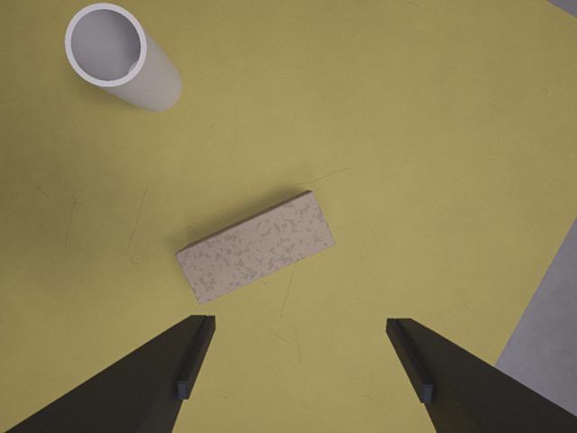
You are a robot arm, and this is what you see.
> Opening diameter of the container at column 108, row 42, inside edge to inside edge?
38 mm.
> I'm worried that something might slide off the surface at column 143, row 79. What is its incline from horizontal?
90 deg.
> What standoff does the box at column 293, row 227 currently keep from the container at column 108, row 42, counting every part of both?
100 mm.
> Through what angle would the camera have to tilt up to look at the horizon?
84 deg.
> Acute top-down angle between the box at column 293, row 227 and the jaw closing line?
25 deg.
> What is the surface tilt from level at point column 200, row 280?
0 deg.
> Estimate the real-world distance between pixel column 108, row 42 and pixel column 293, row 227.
167 mm.
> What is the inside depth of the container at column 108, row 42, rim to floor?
69 mm.
